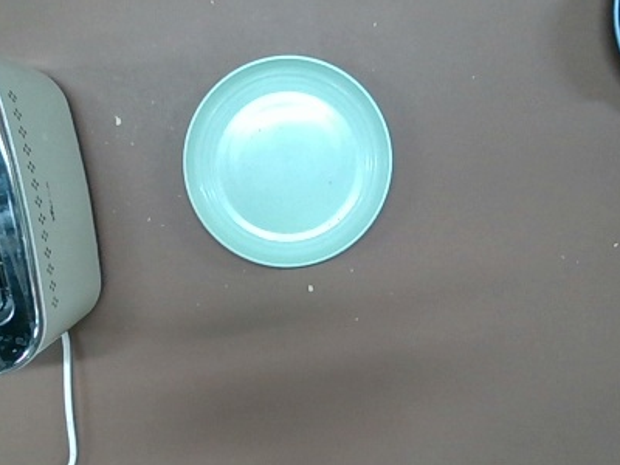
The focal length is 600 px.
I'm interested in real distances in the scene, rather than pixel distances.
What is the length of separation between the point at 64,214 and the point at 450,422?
0.448 metres

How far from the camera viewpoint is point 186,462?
63.1cm

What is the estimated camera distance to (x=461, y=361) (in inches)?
25.21

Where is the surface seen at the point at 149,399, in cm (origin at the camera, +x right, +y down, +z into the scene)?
(-17.1, 17.8, 62.0)

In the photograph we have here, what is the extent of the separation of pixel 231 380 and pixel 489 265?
29.3 cm

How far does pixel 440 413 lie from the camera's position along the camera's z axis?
2.118ft

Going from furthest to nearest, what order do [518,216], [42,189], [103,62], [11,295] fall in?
[518,216] → [103,62] → [42,189] → [11,295]

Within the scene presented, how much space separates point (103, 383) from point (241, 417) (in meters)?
0.152

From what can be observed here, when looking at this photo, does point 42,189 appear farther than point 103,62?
No

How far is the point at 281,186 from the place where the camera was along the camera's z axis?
1.962ft

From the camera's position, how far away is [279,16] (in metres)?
0.587

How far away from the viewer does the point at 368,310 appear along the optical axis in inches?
24.66

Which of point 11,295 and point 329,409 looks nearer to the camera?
point 11,295

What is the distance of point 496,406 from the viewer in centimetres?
64.9

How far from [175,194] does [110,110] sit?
10.2 centimetres

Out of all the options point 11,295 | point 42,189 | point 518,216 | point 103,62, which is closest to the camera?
point 11,295

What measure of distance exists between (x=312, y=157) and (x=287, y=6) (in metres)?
0.143

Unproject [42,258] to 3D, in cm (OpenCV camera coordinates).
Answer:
(-20.2, 1.9, 43.8)

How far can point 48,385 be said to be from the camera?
610 mm

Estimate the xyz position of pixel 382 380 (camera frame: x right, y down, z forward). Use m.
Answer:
(0.076, 0.158, 0.637)

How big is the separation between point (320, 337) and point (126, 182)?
0.831ft

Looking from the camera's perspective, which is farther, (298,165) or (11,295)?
(298,165)

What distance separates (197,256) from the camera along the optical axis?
60.7cm
